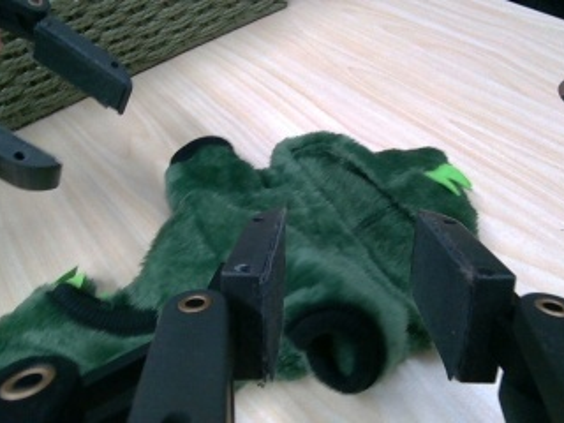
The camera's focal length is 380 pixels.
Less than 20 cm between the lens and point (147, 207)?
no
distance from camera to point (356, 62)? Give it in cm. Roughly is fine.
around 32 cm
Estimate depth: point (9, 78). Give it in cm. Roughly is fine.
around 30 cm
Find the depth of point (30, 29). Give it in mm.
around 172 mm
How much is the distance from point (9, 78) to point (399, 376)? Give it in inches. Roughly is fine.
around 13 in
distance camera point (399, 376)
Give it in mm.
around 176 mm
